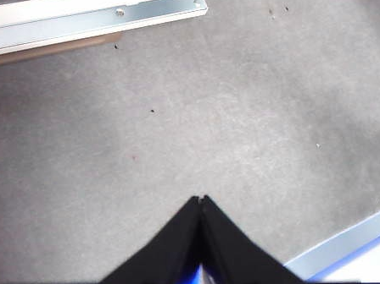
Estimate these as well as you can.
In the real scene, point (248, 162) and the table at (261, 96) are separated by 7.7 cm, point to point.
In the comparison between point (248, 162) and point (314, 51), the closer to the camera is point (248, 162).
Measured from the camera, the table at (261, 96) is 41.5 cm away.
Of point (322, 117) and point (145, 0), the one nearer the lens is point (145, 0).
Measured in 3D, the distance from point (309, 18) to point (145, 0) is 21.9 cm.
